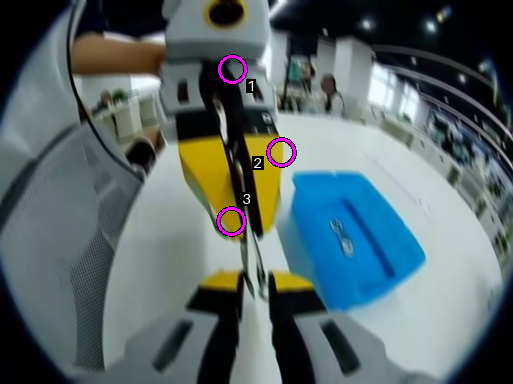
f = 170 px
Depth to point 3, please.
2.9 inches

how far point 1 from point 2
3.1 inches

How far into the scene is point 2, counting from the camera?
3.5 inches

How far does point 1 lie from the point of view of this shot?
4.0 inches

